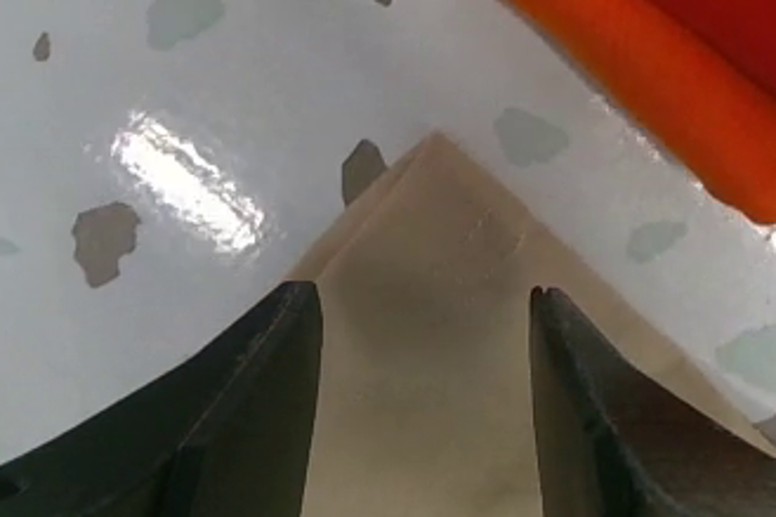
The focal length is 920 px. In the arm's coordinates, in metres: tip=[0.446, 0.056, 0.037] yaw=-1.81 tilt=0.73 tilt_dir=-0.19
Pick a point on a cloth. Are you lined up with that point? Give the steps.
Cloth: at (748, 147)
Going straight down, the gripper lands at: (431, 271)
Error right in the image ≈ 0.051 m
Error up in the image ≈ 0.026 m
Image right, in the arm's axes = (cos(yaw), sin(yaw)) = (cos(-1.81), sin(-1.81)) = (-0.237, -0.972)
Image up, in the arm's axes = (-sin(yaw), cos(yaw)) = (0.972, -0.237)
Move = error right × image right + error up × image up = 0.051 × (-0.237, -0.972) + 0.026 × (0.972, -0.237) = (0.013, -0.056) m
Target = tip + move = (0.446, 0.056) + (0.013, -0.056) = (0.459, 0.000) m
Length of the move = √(0.013² + (-0.056)²) = 0.057 m
Lined up (within 0.02 m)? 0.057 ≥ 0.02, so no
